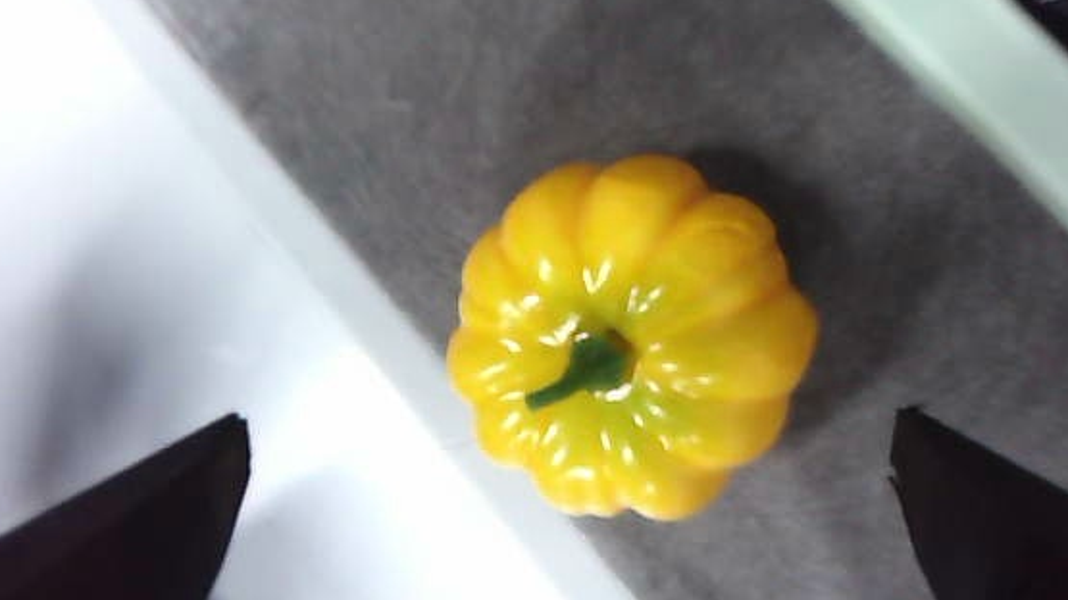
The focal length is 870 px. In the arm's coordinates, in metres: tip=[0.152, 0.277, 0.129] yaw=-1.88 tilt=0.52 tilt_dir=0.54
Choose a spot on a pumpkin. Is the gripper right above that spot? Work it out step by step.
Pumpkin: pixel (630, 329)
Where the gripper would land: (684, 368)
Gap right in the image ≈ -0.012 m
Gap up in the image ≈ 0.007 m
Image right, in the arm's axes = (cos(yaw), sin(yaw)) = (cos(-1.88), sin(-1.88)) = (-0.304, -0.953)
Image up, in the arm's axes = (-sin(yaw), cos(yaw)) = (0.953, -0.304)
Move = gap right · image right + gap up · image up = -0.012 · (-0.304, -0.953) + 0.007 · (0.953, -0.304) = (0.010, 0.009) m
New position = tip + move = (0.152, 0.277) + (0.010, 0.009) = (0.162, 0.286) m
Distance to move = √(0.010² + 0.009²) = 0.013 m
Lined up (within 0.02 m)? 0.013 < 0.02, so yes
